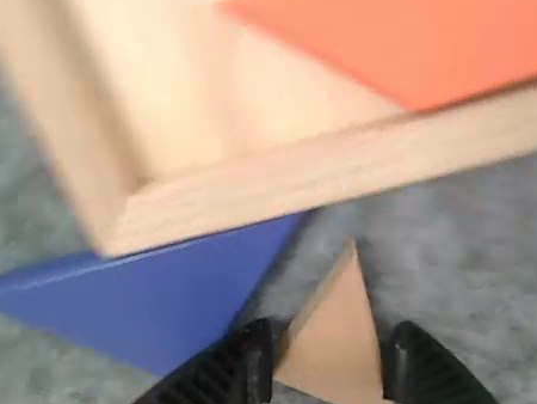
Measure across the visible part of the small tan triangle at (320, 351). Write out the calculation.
Real span ≈ 2.3 cm
Endpoints: (278, 363), (376, 337)
Apparent span = √((376 - 278)² + (363 - 337)²) = 101 px
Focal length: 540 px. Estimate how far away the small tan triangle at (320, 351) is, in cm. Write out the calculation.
Depth = focal length · real span / apparent span = 540 · 2.3 / 101 = 12.3 cm
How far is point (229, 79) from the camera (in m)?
0.101
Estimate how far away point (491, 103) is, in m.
0.098
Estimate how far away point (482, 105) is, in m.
0.098
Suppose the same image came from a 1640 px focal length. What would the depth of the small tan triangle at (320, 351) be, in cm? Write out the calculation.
Depth = focal length · real span / apparent span = 1640 · 2.3 / 101 = 37.3 cm
